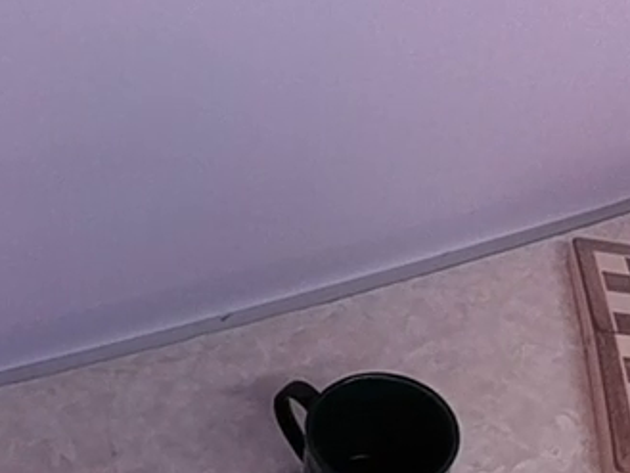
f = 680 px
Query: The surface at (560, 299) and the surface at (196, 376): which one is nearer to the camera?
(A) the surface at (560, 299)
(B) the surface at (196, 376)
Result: (B) the surface at (196, 376)
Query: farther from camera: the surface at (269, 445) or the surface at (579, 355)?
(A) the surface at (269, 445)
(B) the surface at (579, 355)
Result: (B) the surface at (579, 355)
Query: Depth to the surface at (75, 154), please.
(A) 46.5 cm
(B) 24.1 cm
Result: (A) 46.5 cm
